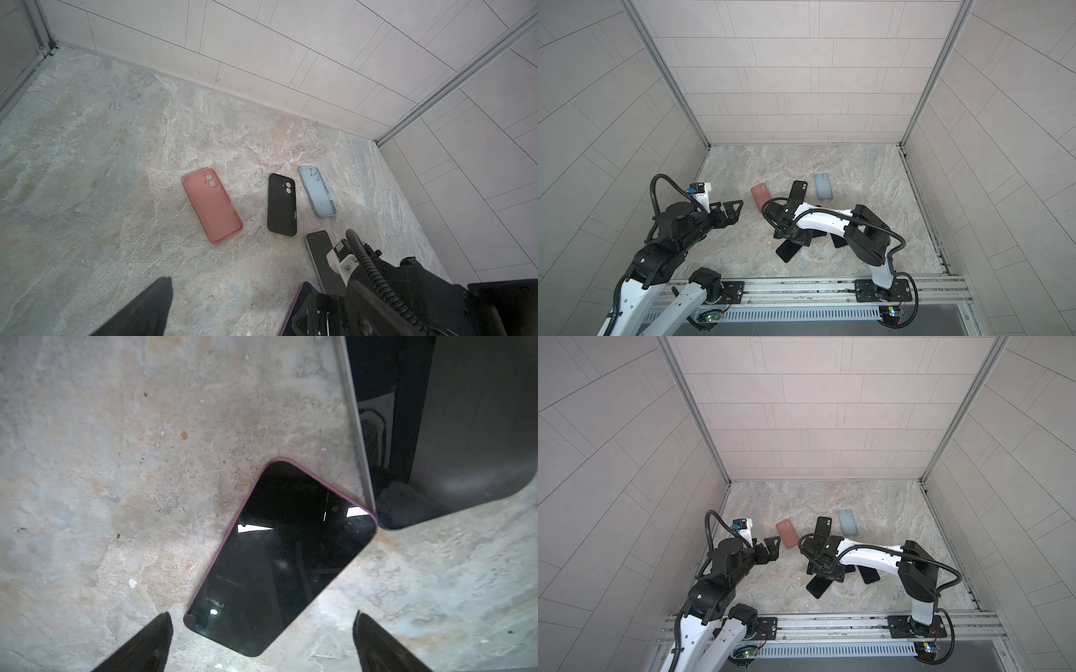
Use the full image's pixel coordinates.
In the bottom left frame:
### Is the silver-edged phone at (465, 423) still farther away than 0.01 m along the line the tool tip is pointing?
Yes

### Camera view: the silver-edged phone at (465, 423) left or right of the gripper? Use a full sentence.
Measured against the claw, the silver-edged phone at (465, 423) lies right.

